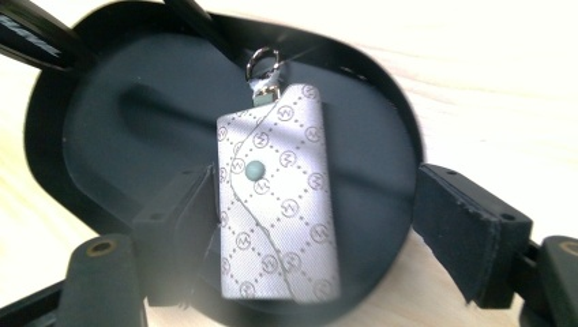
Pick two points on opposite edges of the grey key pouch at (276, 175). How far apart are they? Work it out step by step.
Actual span ≈ 10.1 cm
Opposite edges: (275, 102), (280, 299)
Span in the image = √((280 - 275)² + (299 - 102)²) = 197 px
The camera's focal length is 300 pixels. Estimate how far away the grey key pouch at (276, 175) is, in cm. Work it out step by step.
Distance = focal length × actual span / span in the image = 300 × 10.1 / 197 = 15.4 cm
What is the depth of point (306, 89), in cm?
15.7
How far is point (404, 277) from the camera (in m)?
0.142
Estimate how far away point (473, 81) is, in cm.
15.0
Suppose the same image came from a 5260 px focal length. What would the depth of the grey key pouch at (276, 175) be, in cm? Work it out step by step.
Distance = focal length × actual span / span in the image = 5260 × 10.1 / 197 = 269.7 cm
